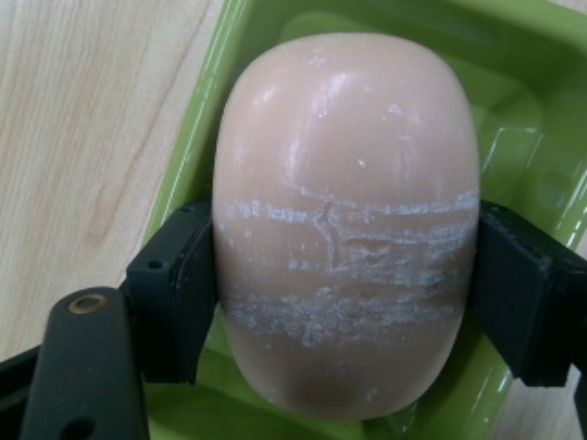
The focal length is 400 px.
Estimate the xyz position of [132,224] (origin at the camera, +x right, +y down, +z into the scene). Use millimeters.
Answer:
(-53, 1, 131)

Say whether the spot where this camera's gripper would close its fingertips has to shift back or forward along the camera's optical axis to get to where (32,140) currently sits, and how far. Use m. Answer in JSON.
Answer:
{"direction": "forward", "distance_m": 0.020}

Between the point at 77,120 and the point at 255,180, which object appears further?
the point at 77,120

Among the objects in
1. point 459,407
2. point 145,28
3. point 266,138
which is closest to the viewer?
point 266,138

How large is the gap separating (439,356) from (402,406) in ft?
0.042

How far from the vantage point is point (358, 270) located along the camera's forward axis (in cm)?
7.0

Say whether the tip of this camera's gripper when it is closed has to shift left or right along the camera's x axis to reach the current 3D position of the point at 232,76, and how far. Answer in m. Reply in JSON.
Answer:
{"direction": "left", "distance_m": 0.025}

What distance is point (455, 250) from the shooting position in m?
0.074

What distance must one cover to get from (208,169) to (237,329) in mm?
35

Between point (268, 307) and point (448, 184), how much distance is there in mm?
40

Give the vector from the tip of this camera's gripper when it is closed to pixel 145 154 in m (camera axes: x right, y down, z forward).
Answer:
(-0.058, -0.023, 0.017)

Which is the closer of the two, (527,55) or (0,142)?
(527,55)

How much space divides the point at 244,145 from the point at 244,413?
0.268 feet

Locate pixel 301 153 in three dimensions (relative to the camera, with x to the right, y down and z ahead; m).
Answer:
(0.001, -0.012, 0.069)

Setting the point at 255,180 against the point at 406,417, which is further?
the point at 406,417

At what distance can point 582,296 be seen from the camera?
0.064m

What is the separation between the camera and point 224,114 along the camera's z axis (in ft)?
0.300

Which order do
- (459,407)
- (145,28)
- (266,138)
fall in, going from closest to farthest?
(266,138) → (459,407) → (145,28)

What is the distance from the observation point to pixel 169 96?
0.125 metres

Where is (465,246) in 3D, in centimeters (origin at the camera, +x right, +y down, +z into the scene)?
(3.3, 0.5, 7.5)

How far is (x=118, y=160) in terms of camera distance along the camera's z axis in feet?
0.424

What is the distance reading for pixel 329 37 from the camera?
0.077 m

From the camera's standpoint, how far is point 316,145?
0.068 metres

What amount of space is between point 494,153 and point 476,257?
1.67 inches

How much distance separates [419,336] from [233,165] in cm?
4.7

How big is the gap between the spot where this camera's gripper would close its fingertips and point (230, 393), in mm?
58

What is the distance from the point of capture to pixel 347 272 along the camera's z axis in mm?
71
